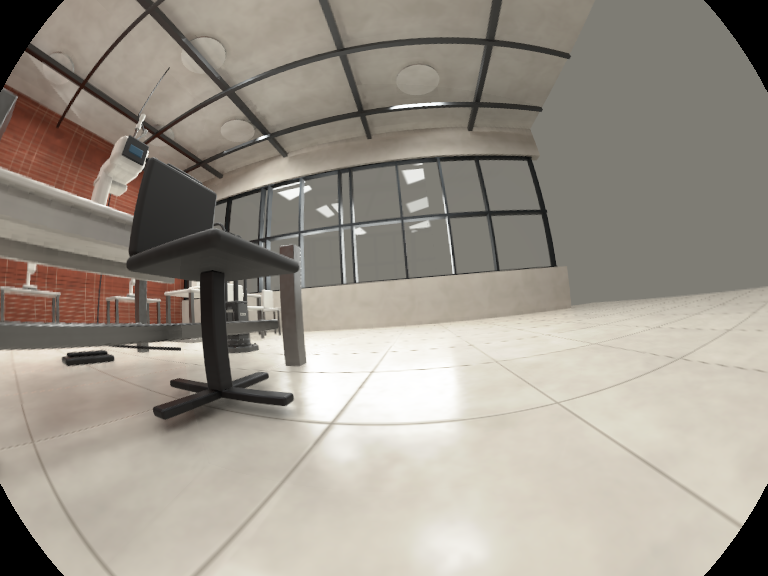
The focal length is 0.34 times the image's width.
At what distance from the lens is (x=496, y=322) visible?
3380mm

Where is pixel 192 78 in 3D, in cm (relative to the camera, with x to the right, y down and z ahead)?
(-316.4, -346.2, 242.7)

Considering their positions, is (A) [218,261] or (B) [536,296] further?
(B) [536,296]

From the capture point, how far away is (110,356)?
1.061m

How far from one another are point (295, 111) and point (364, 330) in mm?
4364

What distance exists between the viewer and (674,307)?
4.694ft

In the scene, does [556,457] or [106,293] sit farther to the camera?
[106,293]

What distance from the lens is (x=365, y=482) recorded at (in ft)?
1.130

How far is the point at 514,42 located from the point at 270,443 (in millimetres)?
4864

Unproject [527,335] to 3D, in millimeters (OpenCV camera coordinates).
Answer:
(1115, 369, 1784)

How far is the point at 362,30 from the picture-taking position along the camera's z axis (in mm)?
2395

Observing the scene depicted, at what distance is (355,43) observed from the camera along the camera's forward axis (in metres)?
2.636

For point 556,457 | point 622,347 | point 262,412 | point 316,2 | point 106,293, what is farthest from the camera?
point 106,293

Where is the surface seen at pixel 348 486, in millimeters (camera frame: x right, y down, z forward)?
(-58, 322, 333)

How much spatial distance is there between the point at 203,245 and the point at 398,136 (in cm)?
560.0

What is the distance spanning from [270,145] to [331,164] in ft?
5.185

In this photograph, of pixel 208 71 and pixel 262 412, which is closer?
pixel 262 412

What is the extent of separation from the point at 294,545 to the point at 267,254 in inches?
27.73

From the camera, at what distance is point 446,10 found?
2.005 m

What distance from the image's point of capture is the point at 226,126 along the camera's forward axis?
151.93 inches

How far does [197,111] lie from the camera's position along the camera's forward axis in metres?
3.215

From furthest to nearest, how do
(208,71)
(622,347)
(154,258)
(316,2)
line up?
(208,71) → (316,2) → (622,347) → (154,258)

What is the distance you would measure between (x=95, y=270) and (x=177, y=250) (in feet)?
4.850
